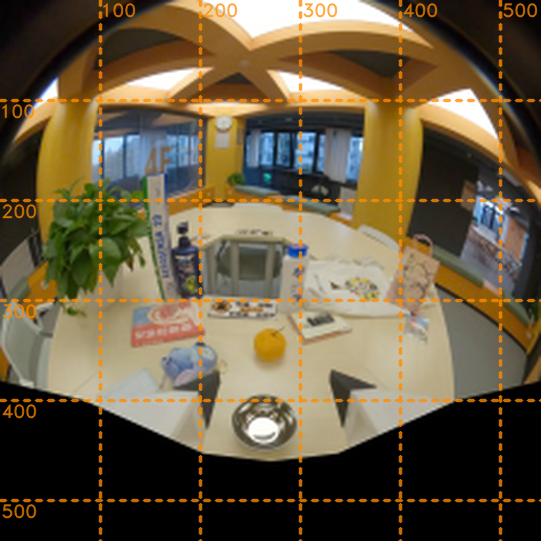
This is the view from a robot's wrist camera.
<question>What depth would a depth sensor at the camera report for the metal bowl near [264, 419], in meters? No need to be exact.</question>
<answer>0.32</answer>
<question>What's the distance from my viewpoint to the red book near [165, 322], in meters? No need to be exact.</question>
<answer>0.52</answer>
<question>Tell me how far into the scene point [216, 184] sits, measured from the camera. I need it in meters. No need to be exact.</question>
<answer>4.58</answer>
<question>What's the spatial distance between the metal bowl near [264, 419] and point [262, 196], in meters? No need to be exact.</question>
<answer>4.04</answer>
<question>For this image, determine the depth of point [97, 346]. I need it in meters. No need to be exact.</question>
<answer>0.40</answer>
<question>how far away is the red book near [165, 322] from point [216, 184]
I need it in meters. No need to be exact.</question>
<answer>4.73</answer>
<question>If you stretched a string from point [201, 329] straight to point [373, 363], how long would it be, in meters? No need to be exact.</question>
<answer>0.45</answer>
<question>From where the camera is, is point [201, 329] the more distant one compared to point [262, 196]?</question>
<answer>No</answer>
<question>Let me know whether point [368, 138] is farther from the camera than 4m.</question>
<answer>No</answer>
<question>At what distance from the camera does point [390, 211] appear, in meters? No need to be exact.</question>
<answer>2.43</answer>
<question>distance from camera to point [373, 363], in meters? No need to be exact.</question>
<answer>0.46</answer>
